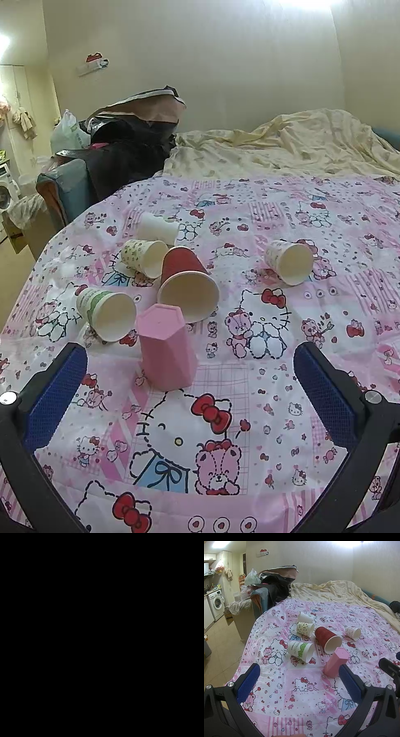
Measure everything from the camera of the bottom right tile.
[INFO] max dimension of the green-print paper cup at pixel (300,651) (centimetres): 9.8
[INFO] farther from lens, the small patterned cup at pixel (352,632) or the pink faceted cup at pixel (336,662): small patterned cup
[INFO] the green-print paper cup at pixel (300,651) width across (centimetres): 5.8
